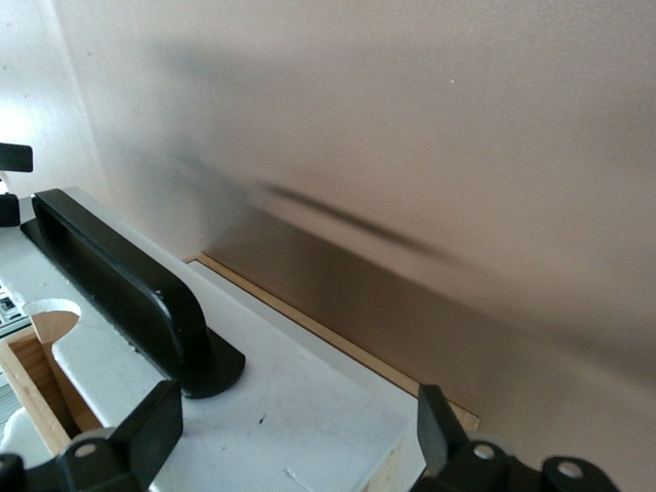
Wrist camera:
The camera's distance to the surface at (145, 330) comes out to 0.19 meters.
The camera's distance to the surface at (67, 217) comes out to 0.22 meters.
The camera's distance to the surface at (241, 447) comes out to 0.15 meters.
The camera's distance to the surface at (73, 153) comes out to 0.64 meters.
